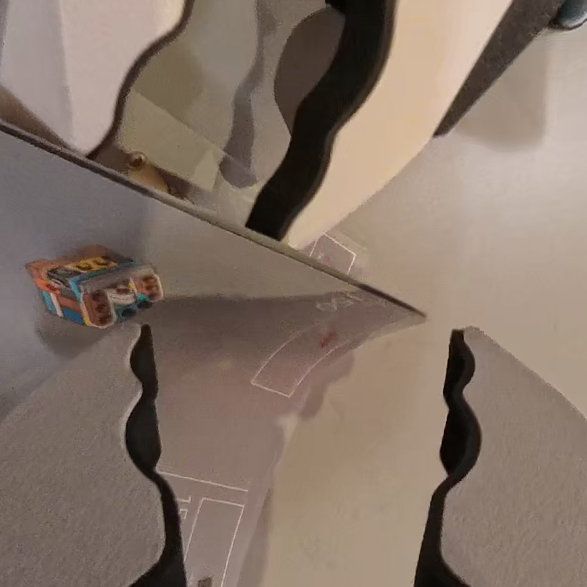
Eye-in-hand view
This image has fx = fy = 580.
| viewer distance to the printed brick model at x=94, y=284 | 0.146m |
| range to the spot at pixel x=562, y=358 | 0.295m |
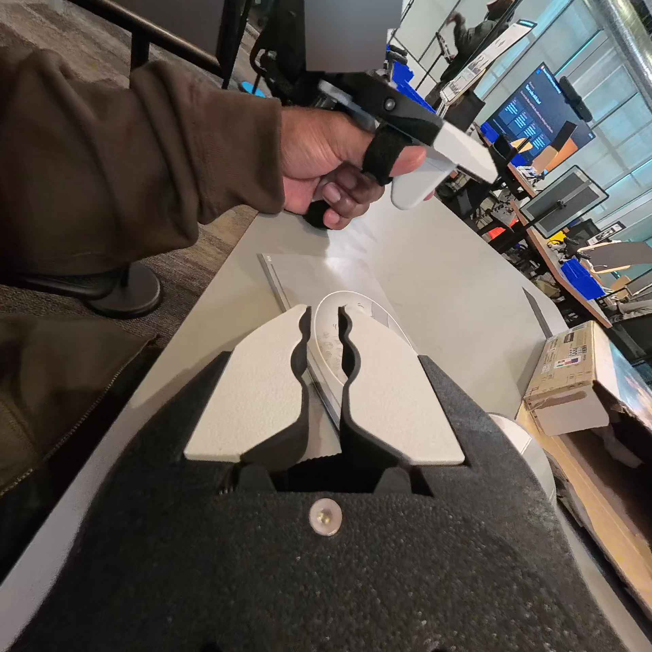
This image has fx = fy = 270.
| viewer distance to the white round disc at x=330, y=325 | 0.215m |
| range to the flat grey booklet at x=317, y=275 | 0.239m |
